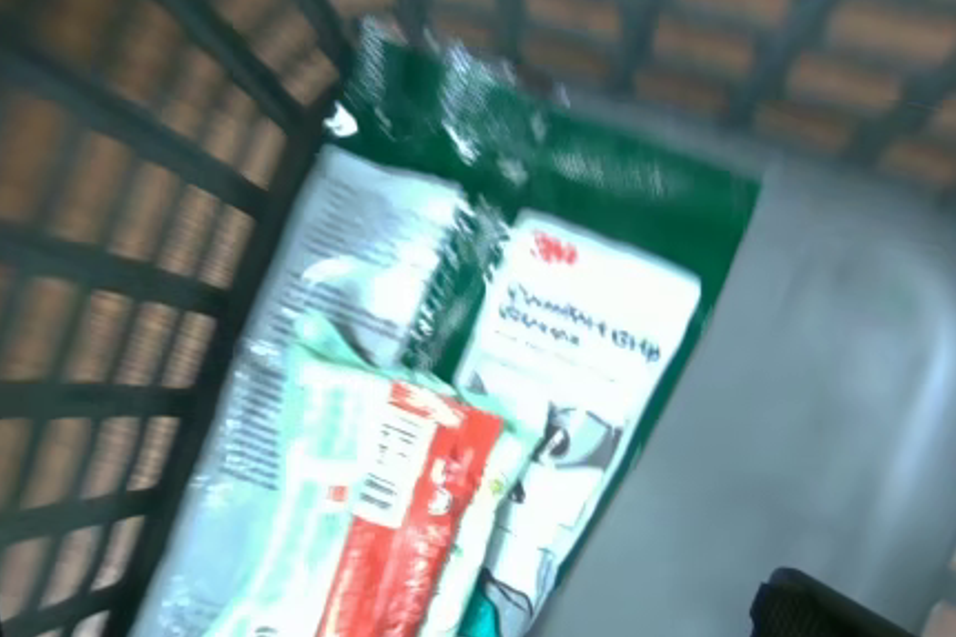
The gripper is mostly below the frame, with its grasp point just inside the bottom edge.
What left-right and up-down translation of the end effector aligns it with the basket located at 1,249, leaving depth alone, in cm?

The lateral and vertical move bringing the gripper in line with the basket located at 1,249 is 8 centimeters to the left and 3 centimeters up.

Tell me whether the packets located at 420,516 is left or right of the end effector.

In this image, the packets located at 420,516 sit on the gripper's right.

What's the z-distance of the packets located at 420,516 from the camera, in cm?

Along the camera's viewing axis, the packets located at 420,516 are 20 centimeters out.

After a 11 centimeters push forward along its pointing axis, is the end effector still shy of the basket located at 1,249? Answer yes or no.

no

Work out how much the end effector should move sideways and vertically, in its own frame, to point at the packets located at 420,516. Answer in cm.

In the gripper frame, pointing the fingers straight at the packets located at 420,516 calls for a shift of 1 centimeter to the right and 6 centimeters down.

